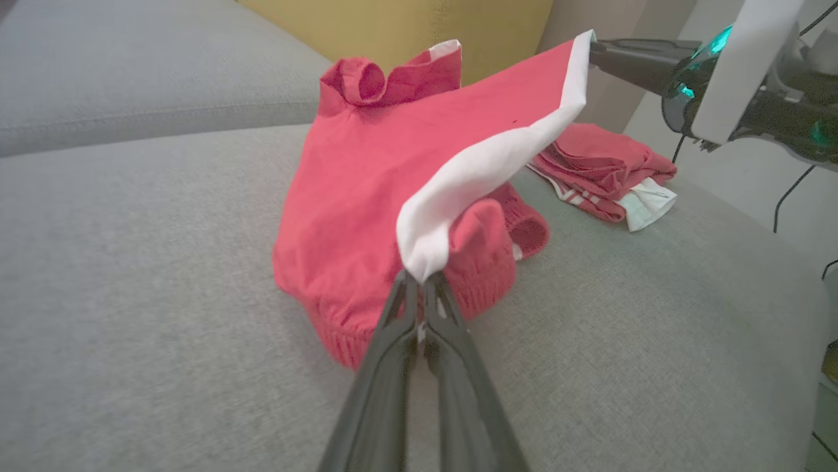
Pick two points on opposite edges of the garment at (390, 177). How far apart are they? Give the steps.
Real size ≈ 17.1 cm
Edge pixels: (302, 154), (542, 218)
Size in pixels = √((542 - 302)² + (218 - 154)²) = 248 px
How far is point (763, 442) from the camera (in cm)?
17.4
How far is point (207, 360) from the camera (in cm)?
13.2
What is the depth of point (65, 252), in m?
0.156
